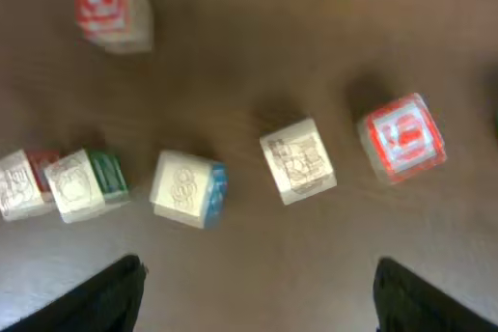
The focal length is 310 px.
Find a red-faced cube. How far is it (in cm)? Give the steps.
Location: (401, 140)
Edges: (386, 106), (416, 172)
Size in the image = sqrt((416 - 386)^2 + (172 - 106)^2) = 72 px
Physical size: about 3.6 cm
Depth = focal length * physical size / size in the image = 310 * 3.6 / 72 = 15.5 cm
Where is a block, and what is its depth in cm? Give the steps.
Location: (292, 147)
Edges: (285, 128), (312, 195)
Size in the image = sqrt((312 - 285)^2 + (195 - 128)^2) = 72 px
Physical size: about 3.8 cm
Depth = focal length * physical size / size in the image = 310 * 3.8 / 72 = 16.4 cm
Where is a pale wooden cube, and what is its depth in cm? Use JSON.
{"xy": [84, 176], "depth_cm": 18.2}
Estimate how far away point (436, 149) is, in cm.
15.2
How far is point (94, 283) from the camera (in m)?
0.072
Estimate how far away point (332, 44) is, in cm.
19.0
